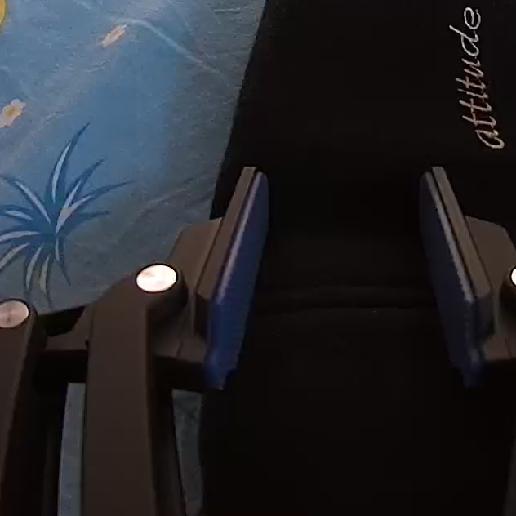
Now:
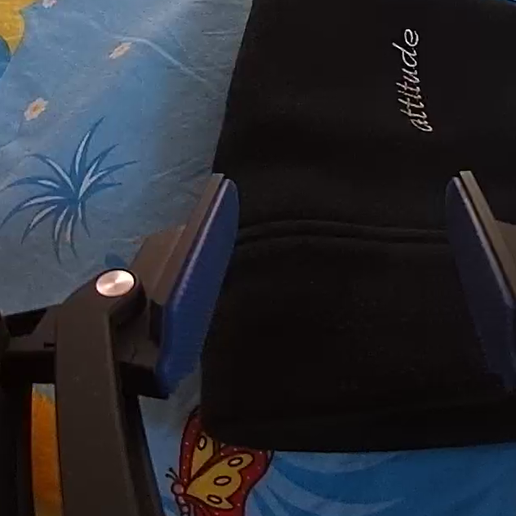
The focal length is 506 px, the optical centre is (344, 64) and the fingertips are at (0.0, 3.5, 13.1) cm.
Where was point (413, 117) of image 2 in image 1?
[479, 126]
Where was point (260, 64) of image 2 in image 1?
[283, 50]
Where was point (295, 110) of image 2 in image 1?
[330, 122]
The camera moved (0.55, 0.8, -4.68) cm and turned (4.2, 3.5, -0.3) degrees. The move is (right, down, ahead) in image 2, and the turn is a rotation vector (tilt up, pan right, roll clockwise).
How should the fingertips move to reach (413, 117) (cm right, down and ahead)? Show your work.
In image 1: (479, 126)
Lens distortion: small
Without the rotation = (479, 126) rotated by (-4.2, -3.5, 0.3) degrees = (447, 164)
Disparity in y = 164 - 117 = 47 px
Pixels from centre = 164 - 64 = 100 px
Depth = (focal length * move down - pixels from centre * move ahead) / disparity = (506 * 0.8 - 100 * (-4.68)) / 47 = (404.8 - (-468)) / 47 = 872.8 / 47 = 18.6 cm
Right of the camera = (x - centre x) * depth / focal length = (413 - 344) * 18.6 / 506 = 2.5 cm
Down from the camera = (y - centre y) * depth / focal length = (117 - 64) * 18.6 / 506 = 1.9 cm
From the fingertips = (right, down, depth) - fingertips = (2.5, 1.9, 18.6) - (0.0, 3.5, 13.1) = (2.5, -1.6, 5.5) cm
Between the fingers? no
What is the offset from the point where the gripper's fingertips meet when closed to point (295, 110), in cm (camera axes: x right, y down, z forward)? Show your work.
In image 1: (330, 122)
Lens distortion: small
Without the rotation = (330, 122) rotated by (-4.2, -3.5, 0.3) degrees = (298, 160)
Disparity in y = 160 - 110 = 50 px
Pixels from centre = 160 - 64 = 96 px
Depth = (focal length * move down - pixels from centre * move ahead) / disparity = (506 * 0.8 - 96 * (-4.68)) / 50 = (404.8 - (-449.28)) / 50 = 854.08 / 50 = 17.1 cm
Right of the camera = (x - centre x) * depth / focal length = (295 - 344) * 17.1 / 506 = -1.7 cm
Down from the camera = (y - centre y) * depth / focal length = (110 - 64) * 17.1 / 506 = 1.6 cm
From the fingertips = (right, down, depth) - fingertips = (-1.7, 1.6, 17.1) - (0.0, 3.5, 13.1) = (-1.7, -1.9, 4.0) cm
Between the fingers? no
